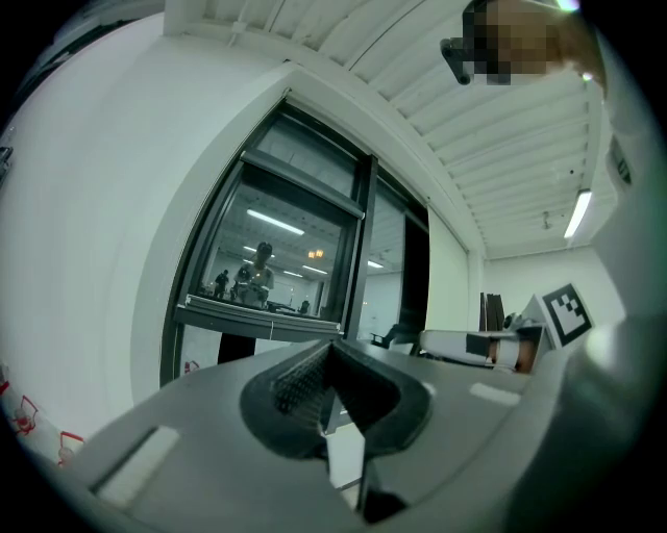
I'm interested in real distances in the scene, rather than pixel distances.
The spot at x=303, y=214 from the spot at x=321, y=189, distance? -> 6.5 in
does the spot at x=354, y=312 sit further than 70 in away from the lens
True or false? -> false
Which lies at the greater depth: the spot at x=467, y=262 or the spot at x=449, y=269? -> the spot at x=467, y=262
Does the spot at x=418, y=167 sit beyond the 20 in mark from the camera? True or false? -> true
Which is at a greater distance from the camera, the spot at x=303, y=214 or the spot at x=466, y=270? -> the spot at x=466, y=270
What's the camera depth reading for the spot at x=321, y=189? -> 30.4 in
